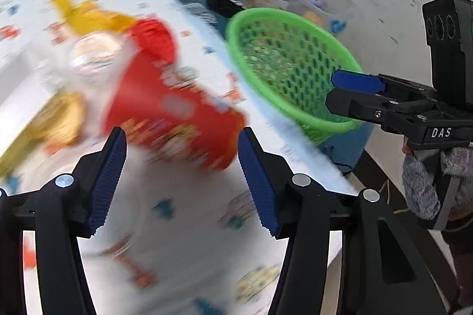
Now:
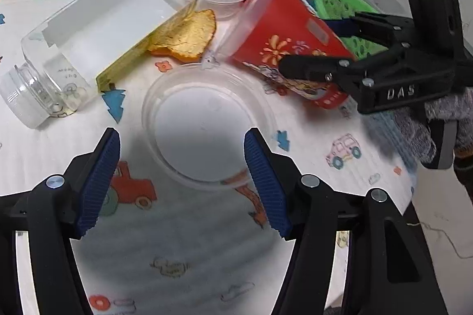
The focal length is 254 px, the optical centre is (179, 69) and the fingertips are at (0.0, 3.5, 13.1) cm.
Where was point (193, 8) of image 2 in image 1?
[65, 93]
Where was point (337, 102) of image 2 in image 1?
[224, 164]
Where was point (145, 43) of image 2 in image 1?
[25, 135]
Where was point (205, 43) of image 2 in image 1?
[79, 126]
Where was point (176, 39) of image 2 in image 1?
[59, 122]
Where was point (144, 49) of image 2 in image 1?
[28, 138]
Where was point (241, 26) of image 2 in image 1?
[103, 109]
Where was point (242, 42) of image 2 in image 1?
[104, 125]
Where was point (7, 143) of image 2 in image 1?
out of view
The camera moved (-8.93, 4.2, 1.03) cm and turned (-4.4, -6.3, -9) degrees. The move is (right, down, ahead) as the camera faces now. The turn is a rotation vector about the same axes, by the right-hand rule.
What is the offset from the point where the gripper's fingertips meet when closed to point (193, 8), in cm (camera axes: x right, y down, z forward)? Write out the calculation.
In image 1: (65, 93)
Lens distortion: too large to triangulate
Estimated depth ~ 20.3 cm
Right of the camera = (x - centre x) * depth / focal length = (193 - 179) * 20.3 / 254 = 1.1 cm
Down from the camera = (y - centre y) * depth / focal length = (8 - 69) * 20.3 / 254 = -4.9 cm
Offset = (right, down, depth) - fingertips = (1.1, -4.9, 20.3) - (0.0, 3.5, 13.1) = (1.1, -8.4, 7.2) cm
If I closed now, would that point be between the fingertips? no
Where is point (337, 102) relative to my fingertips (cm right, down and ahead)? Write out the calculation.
In image 1: (224, 164)
Lens distortion: too large to triangulate
Estimated depth ~ 18.3 cm
Right of the camera ~ 13.3 cm
Down from the camera ~ 2.8 cm
Offset = (right, down, depth) - fingertips = (13.3, 2.8, 18.3) - (0.0, 3.5, 13.1) = (13.3, -0.7, 5.2) cm
If I closed now, would that point be between the fingertips? no
